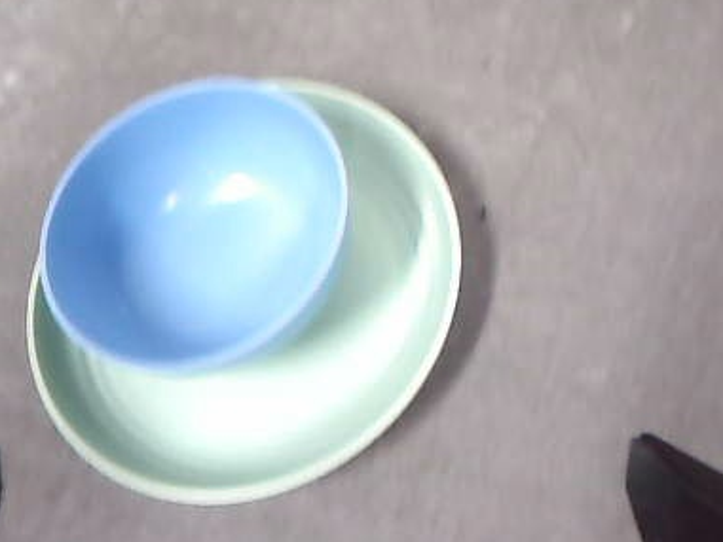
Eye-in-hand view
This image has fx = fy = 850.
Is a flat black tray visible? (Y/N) N
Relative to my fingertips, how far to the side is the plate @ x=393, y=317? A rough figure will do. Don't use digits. four centimetres to the right
